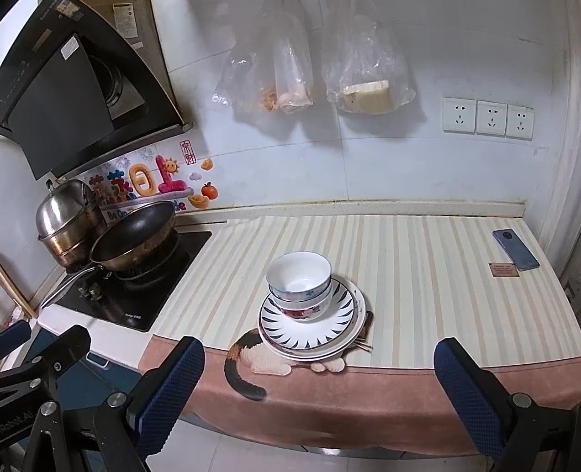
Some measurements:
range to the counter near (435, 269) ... 58 cm
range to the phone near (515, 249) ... 55 cm
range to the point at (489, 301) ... 47 cm
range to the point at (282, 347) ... 46 cm
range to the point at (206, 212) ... 96 cm
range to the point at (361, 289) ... 59 cm
